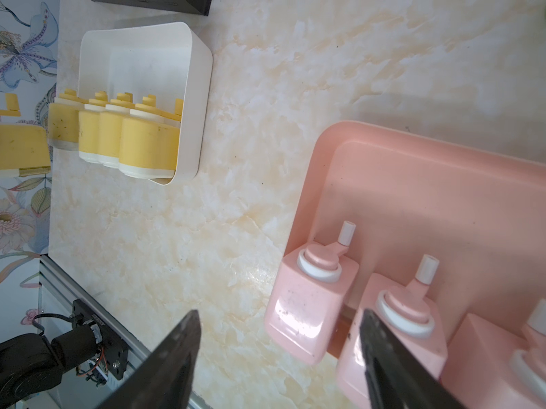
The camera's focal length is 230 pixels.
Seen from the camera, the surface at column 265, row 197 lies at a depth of 274 mm.
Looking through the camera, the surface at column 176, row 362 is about 77 mm away.
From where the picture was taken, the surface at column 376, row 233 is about 213 mm away.
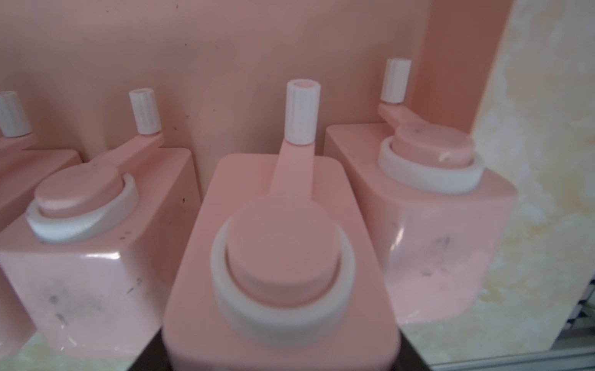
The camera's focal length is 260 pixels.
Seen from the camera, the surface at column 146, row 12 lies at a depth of 111 mm.
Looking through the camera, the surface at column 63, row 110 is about 127 mm away.
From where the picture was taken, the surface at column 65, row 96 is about 124 mm away.
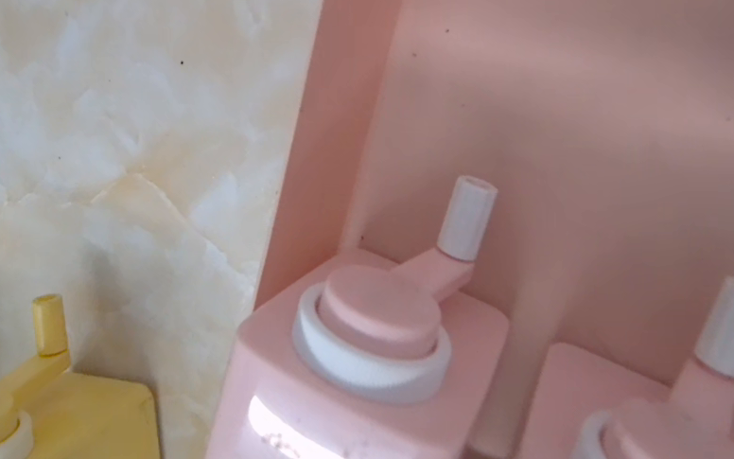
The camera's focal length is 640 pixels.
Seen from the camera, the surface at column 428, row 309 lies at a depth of 142 mm.
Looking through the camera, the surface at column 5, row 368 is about 279 mm away.
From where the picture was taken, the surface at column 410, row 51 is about 186 mm away.
